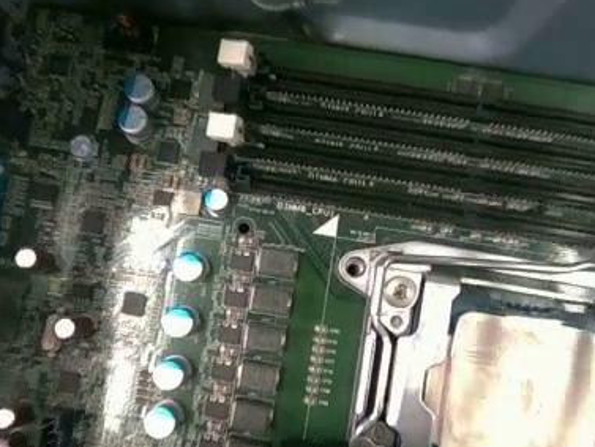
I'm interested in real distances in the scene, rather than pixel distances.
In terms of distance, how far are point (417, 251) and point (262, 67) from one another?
0.07 m

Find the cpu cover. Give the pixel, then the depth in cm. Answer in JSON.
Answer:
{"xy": [401, 376], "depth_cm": 16.6}

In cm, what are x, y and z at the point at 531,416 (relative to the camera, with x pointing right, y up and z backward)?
(6.0, -4.9, -16.3)

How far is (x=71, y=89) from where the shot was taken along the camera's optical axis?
0.592 feet

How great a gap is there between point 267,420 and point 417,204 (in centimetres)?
7.2

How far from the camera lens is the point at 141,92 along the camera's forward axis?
172mm

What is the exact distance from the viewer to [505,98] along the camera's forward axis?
18.0cm

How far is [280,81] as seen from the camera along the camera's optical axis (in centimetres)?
17.7

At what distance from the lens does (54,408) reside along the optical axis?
0.545 ft

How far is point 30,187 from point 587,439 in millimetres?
165

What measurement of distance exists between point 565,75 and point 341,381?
0.351 ft

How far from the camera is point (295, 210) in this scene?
0.578 ft

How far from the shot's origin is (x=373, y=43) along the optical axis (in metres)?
0.18

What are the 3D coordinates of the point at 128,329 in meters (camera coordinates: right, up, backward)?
(-0.047, -0.029, -0.172)

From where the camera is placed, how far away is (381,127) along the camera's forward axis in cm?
17.8
